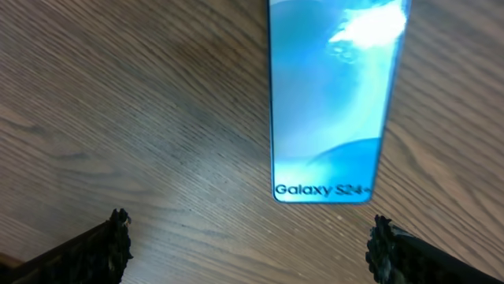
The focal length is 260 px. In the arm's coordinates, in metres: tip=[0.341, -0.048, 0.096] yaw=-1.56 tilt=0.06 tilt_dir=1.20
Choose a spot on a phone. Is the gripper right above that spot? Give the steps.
Phone: at (331, 102)
Spot straight below the gripper: (259, 130)
Gap right in the image ≈ 0.045 m
Gap up in the image ≈ 0.026 m
Image right, in the arm's axes = (cos(yaw), sin(yaw)) = (cos(-1.56), sin(-1.56)) = (0.011, -1.000)
Image up, in the arm's axes = (-sin(yaw), cos(yaw)) = (1.000, 0.011)
Move = gap right · image right + gap up · image up = 0.045 · (0.011, -1.000) + 0.026 · (1.000, 0.011) = (0.026, -0.045) m
Goal = tip + move = (0.341, -0.048) + (0.026, -0.045) = (0.367, -0.093) m
Length of the move = √(0.026² + (-0.045)²) = 0.052 m
Lined up (within 0.02 m)? 0.052 ≥ 0.02, so no
